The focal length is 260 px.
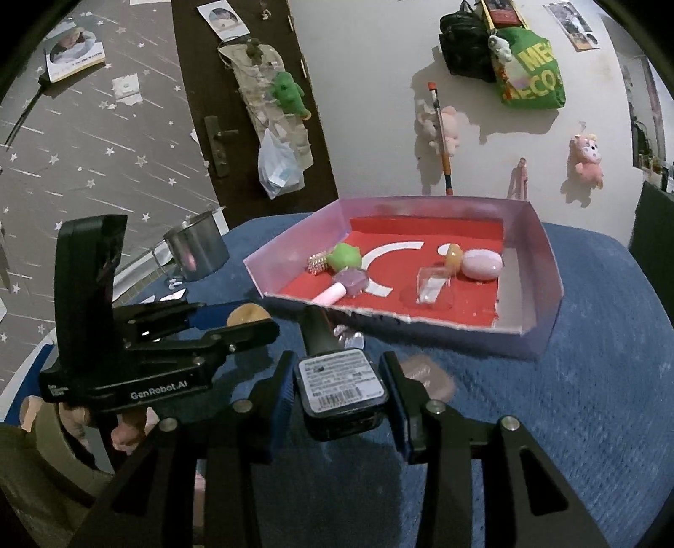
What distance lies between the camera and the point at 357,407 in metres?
0.087

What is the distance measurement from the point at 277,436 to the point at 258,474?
0.388 ft

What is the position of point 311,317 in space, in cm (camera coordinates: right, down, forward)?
(-1.4, 1.4, 14.1)

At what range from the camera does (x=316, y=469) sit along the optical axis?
0.474 feet

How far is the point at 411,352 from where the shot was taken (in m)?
0.211

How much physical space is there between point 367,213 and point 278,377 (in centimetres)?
36.8

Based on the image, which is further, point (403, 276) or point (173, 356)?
point (403, 276)

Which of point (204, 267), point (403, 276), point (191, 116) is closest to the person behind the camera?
point (403, 276)

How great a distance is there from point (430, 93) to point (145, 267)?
136.4 centimetres

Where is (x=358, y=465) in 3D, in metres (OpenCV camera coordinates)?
(0.014, 0.113, 0.142)

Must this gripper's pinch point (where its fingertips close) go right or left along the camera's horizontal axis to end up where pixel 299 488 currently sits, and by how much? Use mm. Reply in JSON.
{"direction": "left", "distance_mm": 26}

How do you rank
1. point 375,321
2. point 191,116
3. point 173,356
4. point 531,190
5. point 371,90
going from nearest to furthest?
point 173,356 < point 375,321 < point 191,116 < point 531,190 < point 371,90

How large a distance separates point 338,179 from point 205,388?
5.037ft

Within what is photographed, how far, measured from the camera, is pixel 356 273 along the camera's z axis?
0.300 meters

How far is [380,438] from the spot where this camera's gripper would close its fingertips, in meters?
0.074

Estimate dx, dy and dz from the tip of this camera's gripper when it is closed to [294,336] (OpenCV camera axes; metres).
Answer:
(-0.046, 0.009, 0.136)

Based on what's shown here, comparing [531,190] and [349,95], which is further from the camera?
[349,95]

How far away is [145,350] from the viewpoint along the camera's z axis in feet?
0.377

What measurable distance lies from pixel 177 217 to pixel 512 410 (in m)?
0.886

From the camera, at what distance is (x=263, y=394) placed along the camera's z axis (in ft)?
0.279

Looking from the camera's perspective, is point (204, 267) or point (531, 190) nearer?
point (204, 267)

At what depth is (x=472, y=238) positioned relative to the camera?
1.087 feet

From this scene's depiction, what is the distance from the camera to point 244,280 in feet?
1.339

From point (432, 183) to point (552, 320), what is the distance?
4.118 ft

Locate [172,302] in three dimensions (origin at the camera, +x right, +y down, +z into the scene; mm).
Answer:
(-141, 8, 190)

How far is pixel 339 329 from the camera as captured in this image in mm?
218

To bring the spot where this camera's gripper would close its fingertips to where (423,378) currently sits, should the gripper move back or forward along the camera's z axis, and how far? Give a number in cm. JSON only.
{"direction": "forward", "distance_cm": 3.8}
